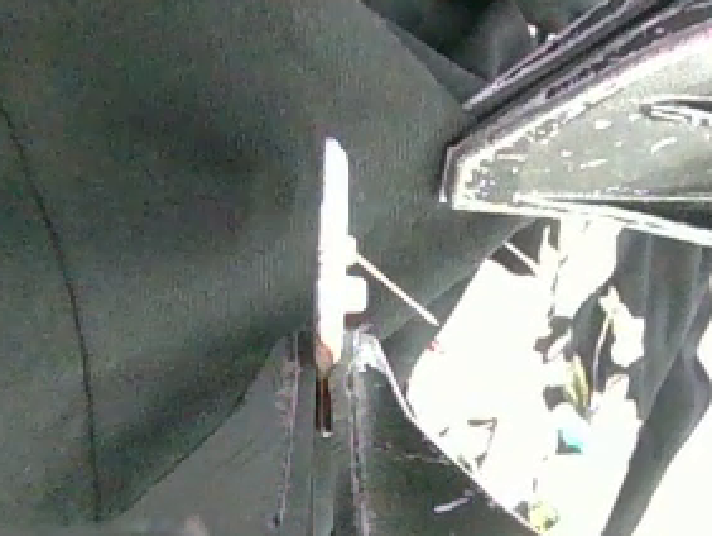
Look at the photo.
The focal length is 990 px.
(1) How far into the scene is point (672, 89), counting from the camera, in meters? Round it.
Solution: 0.16 m.
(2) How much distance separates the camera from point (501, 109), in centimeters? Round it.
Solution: 17 cm.
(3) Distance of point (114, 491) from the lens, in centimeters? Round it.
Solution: It's roughly 19 cm from the lens.
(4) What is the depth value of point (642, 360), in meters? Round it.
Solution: Close to 0.38 m.
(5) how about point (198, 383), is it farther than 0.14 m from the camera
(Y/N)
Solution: Y
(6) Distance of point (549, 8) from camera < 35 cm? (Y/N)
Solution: Y
